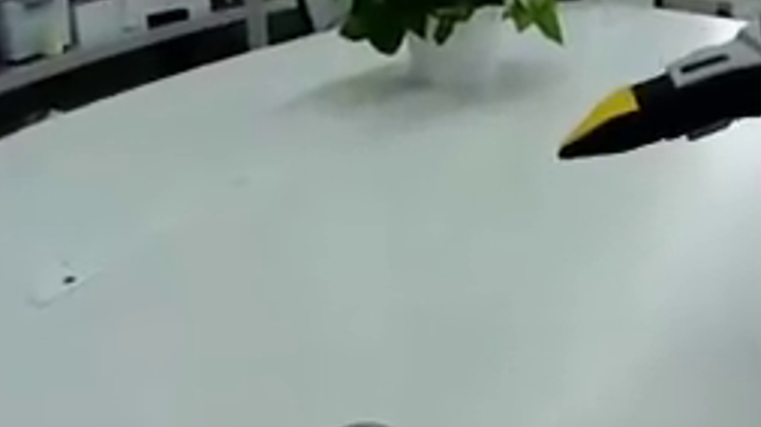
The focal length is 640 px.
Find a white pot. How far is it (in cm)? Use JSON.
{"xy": [458, 64], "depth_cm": 91.5}
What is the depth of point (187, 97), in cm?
99.0
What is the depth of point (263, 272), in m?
0.484
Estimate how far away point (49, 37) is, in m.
1.968
